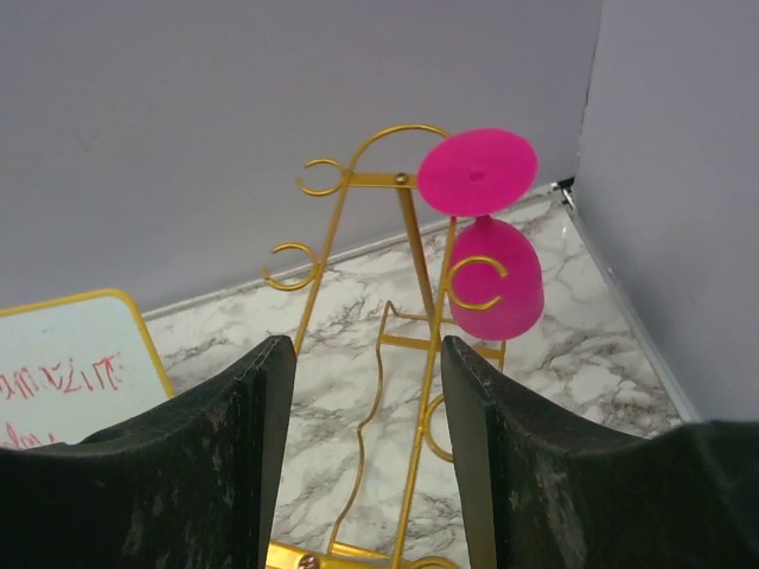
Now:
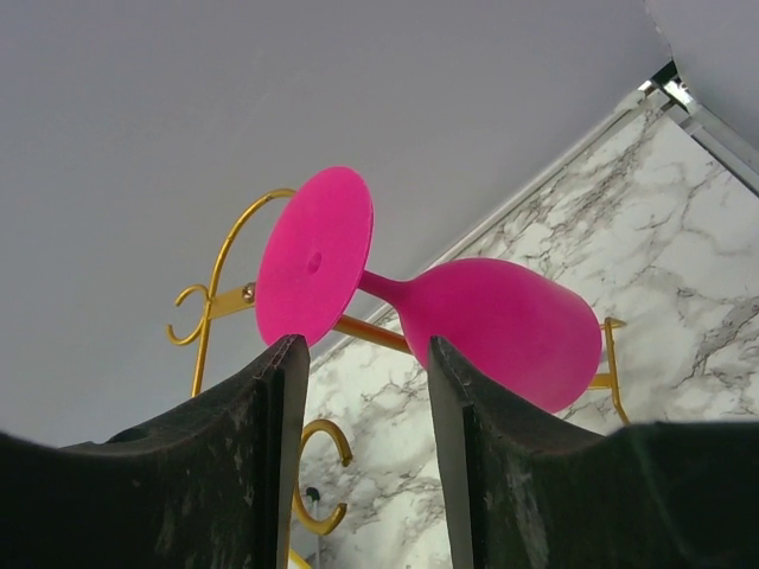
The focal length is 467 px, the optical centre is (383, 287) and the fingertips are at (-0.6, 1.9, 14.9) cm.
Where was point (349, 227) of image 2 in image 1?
[514, 165]
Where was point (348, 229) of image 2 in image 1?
[513, 166]
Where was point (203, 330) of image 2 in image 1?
[340, 190]
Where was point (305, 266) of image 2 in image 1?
[467, 176]
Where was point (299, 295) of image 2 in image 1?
[463, 190]
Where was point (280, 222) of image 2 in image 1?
[443, 144]
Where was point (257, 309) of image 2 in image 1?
[420, 188]
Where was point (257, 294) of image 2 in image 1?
[418, 180]
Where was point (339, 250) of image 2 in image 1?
[503, 175]
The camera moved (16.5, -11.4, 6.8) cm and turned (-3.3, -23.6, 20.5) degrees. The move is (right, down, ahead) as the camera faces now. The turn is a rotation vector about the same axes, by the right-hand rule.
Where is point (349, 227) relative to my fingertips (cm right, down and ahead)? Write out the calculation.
Same point in image 1: (514, 165)
Lens distortion: small
With the camera's turn undone = (514, 165) rotated by (3.3, 23.6, -20.5) degrees = (689, 19)
Disparity in x = 689 - 349 = 340 px
Pixels from centre = 689 - 383 = 306 px
Depth = (focal length * move right - pixels from centre * move ahead) / disparity = (467 * 16.5 - 306 * 6.8) / 340 = (7705.5 - 2080.8) / 340 = 5624.7 / 340 = 16.5 cm
Right of the camera = (x - centre x) * depth / focal length = (349 - 383) * 16.5 / 467 = -1.2 cm
Down from the camera = (y - centre y) * depth / focal length = (227 - 287) * 16.5 / 467 = -2.1 cm
Offset = (right, down, depth) - fingertips = (-1.2, -2.1, 16.5) - (-0.6, 1.9, 14.9) = (-0.6, -4.0, 1.6) cm
If I closed now, would that point be between the fingertips? no
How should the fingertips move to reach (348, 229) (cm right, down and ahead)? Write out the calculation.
Same point in image 1: (513, 166)
Lens distortion: small
With the camera's turn undone = (513, 166) rotated by (3.3, 23.6, -20.5) degrees = (688, 21)
Disparity in x = 688 - 348 = 340 px
Pixels from centre = 688 - 383 = 305 px
Depth = (focal length * move right - pixels from centre * move ahead) / disparity = (467 * 16.5 - 305 * 6.8) / 340 = (7705.5 - 2074) / 340 = 5631.5 / 340 = 16.6 cm
Right of the camera = (x - centre x) * depth / focal length = (348 - 383) * 16.6 / 467 = -1.2 cm
Down from the camera = (y - centre y) * depth / focal length = (229 - 287) * 16.6 / 467 = -2.1 cm
Offset = (right, down, depth) - fingertips = (-1.2, -2.1, 16.6) - (-0.6, 1.9, 14.9) = (-0.6, -4.0, 1.7) cm
If I closed now, would that point be between the fingertips? no
